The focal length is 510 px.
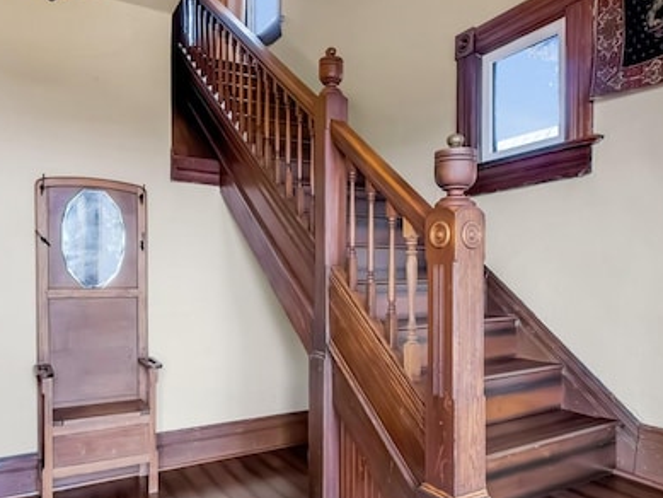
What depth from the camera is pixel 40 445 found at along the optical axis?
105 inches

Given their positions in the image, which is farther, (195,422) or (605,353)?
(195,422)

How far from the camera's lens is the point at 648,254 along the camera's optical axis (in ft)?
6.98

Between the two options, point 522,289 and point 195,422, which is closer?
point 522,289

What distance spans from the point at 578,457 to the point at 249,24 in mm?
4695

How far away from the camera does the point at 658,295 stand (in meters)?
2.10

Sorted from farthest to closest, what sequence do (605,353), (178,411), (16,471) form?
(178,411)
(16,471)
(605,353)

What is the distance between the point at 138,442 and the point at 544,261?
2333mm

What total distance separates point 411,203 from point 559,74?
1.30 m

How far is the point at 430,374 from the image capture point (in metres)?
1.64

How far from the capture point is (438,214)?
1641 millimetres

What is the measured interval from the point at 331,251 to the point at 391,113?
64.1 inches

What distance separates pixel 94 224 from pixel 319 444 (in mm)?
1858

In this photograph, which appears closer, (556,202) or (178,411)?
(556,202)

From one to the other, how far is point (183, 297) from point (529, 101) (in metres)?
2.30

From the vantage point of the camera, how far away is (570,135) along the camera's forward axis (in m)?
2.41

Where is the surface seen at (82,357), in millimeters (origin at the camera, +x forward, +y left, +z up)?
(2879, 1452, -631)

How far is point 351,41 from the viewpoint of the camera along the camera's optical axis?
3.77m

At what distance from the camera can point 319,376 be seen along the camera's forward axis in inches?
84.7

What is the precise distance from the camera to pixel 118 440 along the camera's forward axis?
270cm

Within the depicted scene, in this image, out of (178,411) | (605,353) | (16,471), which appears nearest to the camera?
(605,353)

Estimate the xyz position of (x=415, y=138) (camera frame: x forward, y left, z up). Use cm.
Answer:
(325, -52, 69)

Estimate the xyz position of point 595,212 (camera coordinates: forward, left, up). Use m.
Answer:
(2.31, -1.15, 0.16)
